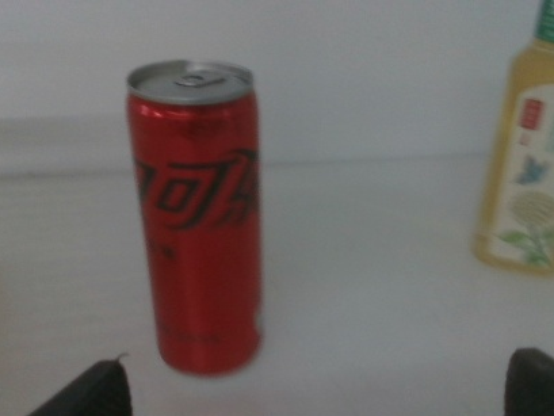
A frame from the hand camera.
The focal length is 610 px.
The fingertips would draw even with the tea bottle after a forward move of 26 centimeters.
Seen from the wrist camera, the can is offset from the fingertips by 5 centimeters left.
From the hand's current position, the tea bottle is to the right.
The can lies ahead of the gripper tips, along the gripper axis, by 15 centimeters.
